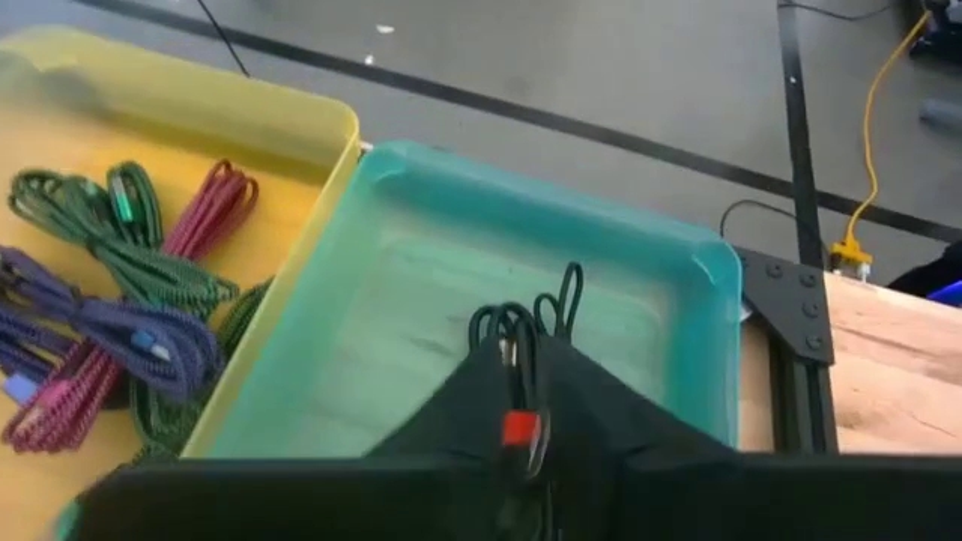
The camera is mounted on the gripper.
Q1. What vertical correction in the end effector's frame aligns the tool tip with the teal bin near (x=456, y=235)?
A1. Down 2.4 centimeters

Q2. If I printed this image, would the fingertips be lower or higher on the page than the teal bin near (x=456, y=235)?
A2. Lower

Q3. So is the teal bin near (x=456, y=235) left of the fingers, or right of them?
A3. left

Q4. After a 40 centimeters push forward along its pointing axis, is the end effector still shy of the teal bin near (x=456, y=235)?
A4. No

